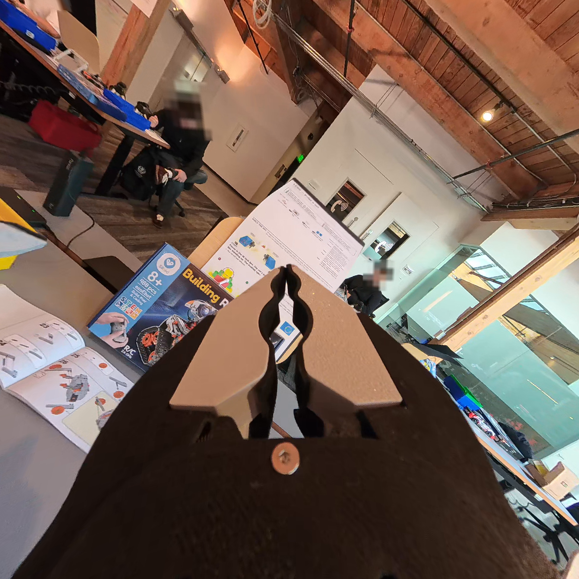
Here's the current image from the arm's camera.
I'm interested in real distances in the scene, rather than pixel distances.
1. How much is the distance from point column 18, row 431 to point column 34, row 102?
11.3ft
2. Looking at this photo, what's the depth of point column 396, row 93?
12.7ft
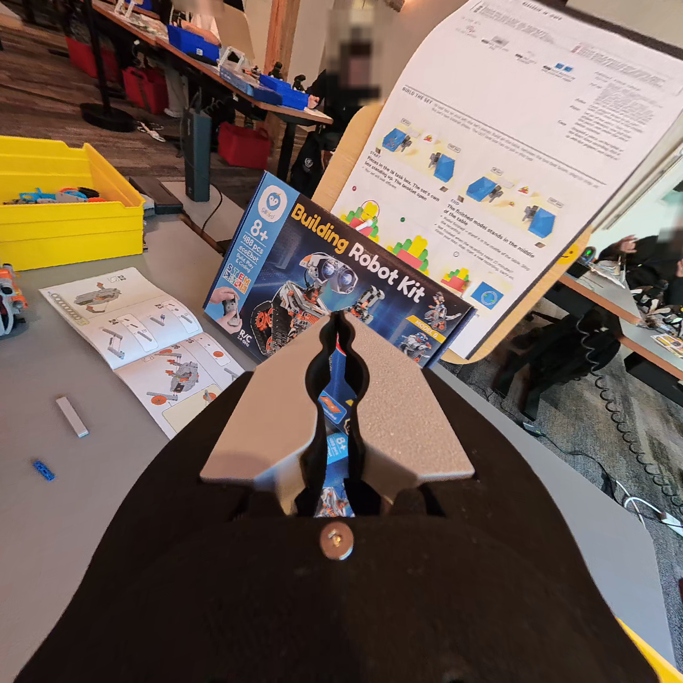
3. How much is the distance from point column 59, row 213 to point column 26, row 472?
1.1ft
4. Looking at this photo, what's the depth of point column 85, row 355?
1.2ft
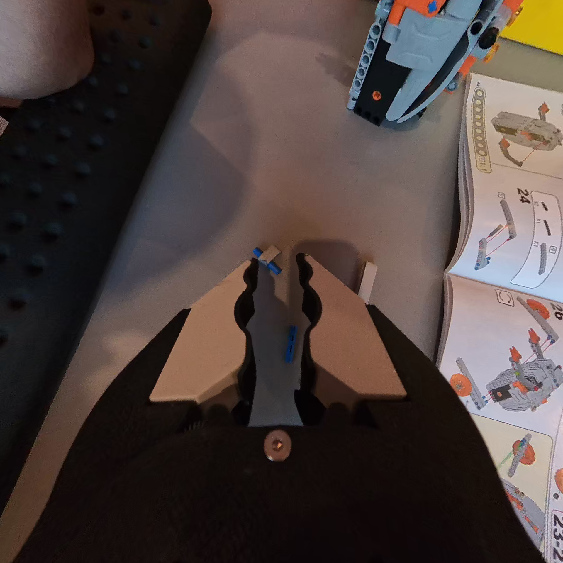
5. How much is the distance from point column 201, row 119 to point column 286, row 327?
0.6ft
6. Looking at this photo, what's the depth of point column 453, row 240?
0.6ft
